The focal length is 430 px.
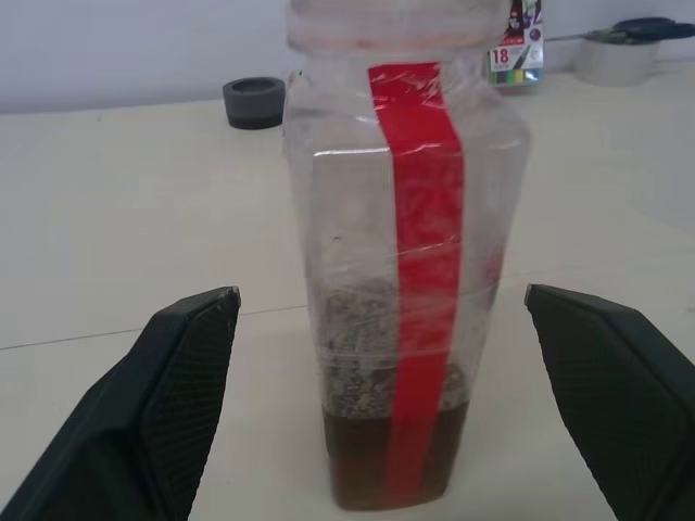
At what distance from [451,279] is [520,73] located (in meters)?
0.468

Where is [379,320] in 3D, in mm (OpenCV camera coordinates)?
(7, 12, 92)

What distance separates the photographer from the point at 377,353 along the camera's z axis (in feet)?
0.320

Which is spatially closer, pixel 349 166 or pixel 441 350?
pixel 349 166

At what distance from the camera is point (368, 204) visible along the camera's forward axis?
7.6 centimetres

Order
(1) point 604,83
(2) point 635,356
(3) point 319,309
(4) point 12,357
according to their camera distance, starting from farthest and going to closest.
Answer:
1. (1) point 604,83
2. (4) point 12,357
3. (3) point 319,309
4. (2) point 635,356

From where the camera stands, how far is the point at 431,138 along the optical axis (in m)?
0.072

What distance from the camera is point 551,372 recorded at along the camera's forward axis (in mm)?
95

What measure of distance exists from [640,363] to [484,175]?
0.039m

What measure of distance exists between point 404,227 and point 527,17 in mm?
493

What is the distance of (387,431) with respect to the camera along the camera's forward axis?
11.5 cm

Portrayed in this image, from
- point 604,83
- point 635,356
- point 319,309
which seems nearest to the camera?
point 635,356

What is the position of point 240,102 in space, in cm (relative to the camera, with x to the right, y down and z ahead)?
(-10.1, -15.1, 39.8)

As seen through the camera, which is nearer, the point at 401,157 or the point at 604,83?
the point at 401,157

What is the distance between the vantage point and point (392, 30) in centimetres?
7.0

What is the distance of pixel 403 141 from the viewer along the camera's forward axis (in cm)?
7.2

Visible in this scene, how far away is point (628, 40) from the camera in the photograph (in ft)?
1.616

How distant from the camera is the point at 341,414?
112 mm

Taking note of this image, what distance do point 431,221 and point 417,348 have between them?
3.3 centimetres

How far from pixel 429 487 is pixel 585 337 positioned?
82 millimetres

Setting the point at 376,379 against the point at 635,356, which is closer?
the point at 635,356

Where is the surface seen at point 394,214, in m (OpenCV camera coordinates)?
(0.008, -0.009, 0.077)
